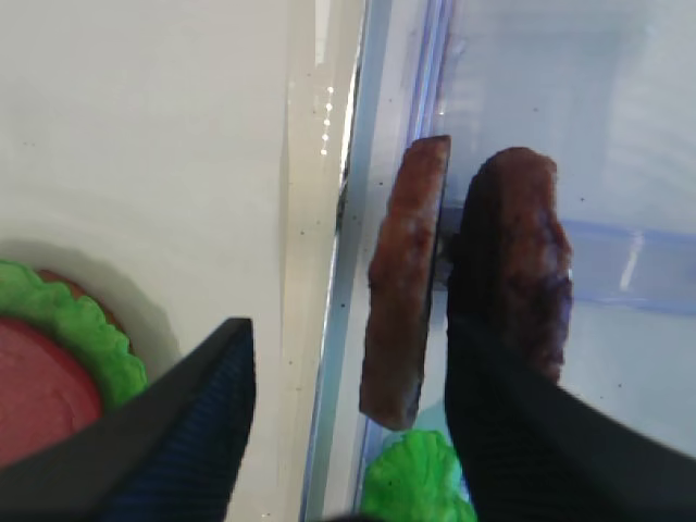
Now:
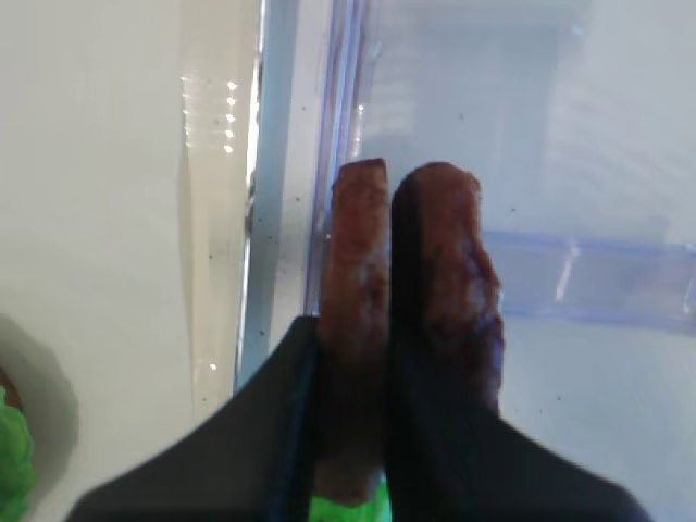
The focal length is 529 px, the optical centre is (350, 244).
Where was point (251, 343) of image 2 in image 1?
[333, 313]
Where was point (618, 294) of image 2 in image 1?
[685, 284]
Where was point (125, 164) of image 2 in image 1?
[234, 148]
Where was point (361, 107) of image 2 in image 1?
[443, 99]
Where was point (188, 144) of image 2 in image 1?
[289, 131]
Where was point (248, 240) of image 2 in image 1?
[340, 217]
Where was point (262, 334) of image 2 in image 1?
[343, 306]
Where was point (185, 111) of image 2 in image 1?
[288, 101]
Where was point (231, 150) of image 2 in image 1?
[327, 137]
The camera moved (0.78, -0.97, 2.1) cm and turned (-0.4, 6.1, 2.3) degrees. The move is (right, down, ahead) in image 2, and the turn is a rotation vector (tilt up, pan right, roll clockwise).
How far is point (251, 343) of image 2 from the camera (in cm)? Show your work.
In image 1: (333, 313)
Lens distortion: small
Without the rotation = (333, 313) rotated by (0.4, -6.1, -2.3) degrees = (279, 312)
Disparity in y = 312 - 343 = -31 px
Pixels from centre = 312 - 244 = 68 px
Depth = (focal length * move down - pixels from centre * move ahead) / disparity = (529 * (-0.97) - 68 * 2.1) / (-31) = (-513.13 - 142.8) / (-31) = -655.93 / (-31) = 21.2 cm
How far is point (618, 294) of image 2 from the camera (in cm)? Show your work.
In image 1: (685, 284)
Lens distortion: small
Without the rotation = (685, 284) rotated by (0.4, -6.1, -2.3) degrees = (612, 266)
Disparity in y = 266 - 294 = -28 px
Pixels from centre = 266 - 244 = 22 px
Depth = (focal length * move down - pixels from centre * move ahead) / disparity = (529 * (-0.97) - 22 * 2.1) / (-28) = (-513.13 - 46.2) / (-28) = -559.33 / (-28) = 20.0 cm
